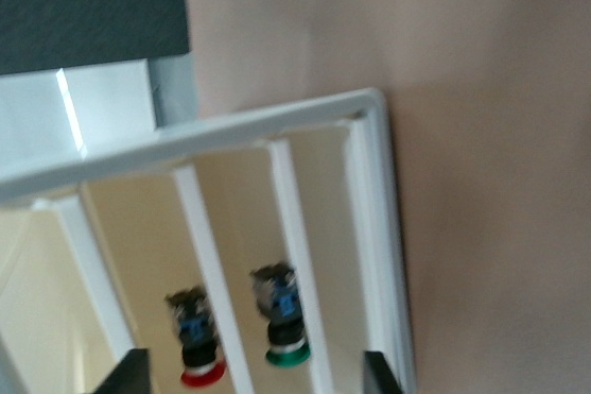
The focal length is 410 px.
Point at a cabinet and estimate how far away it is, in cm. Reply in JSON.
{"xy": [214, 149], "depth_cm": 24.8}
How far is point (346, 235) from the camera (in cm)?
36.5
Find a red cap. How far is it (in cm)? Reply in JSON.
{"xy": [196, 337], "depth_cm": 32.7}
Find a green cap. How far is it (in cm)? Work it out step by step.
Position in the image: (289, 357)
Opposite edges: (268, 361), (309, 353)
Span in the image = sqrt((309 - 268)**2 + (361 - 353)**2) = 42 px
Physical span ~ 3.4 cm
Depth = focal length * physical span / span in the image = 410 * 3.4 / 42 = 33.2 cm
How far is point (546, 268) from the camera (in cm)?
23.2
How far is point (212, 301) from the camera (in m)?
0.28
